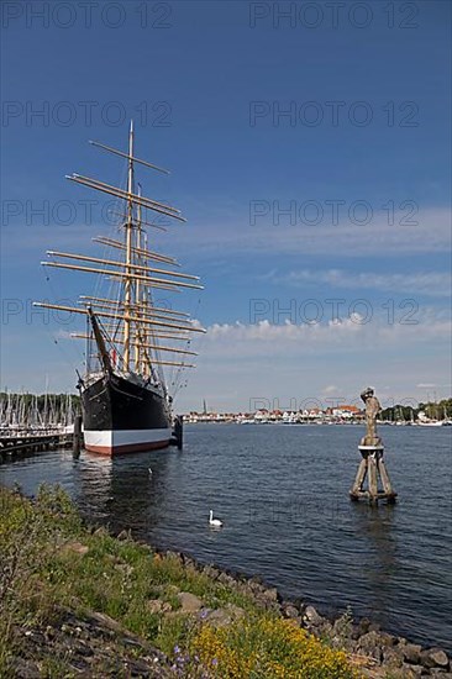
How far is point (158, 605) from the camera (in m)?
8.62
